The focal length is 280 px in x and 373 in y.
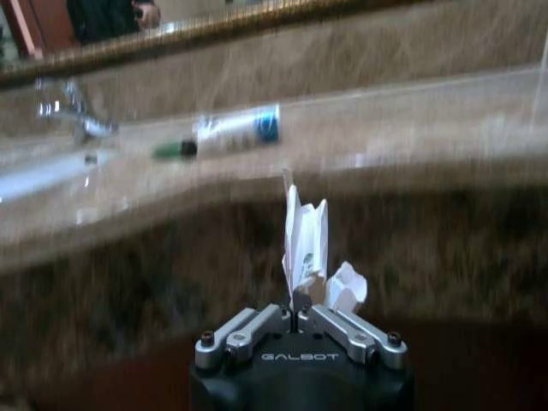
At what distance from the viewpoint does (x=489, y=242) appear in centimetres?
36.0

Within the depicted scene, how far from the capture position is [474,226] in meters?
0.358

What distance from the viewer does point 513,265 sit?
36.2cm
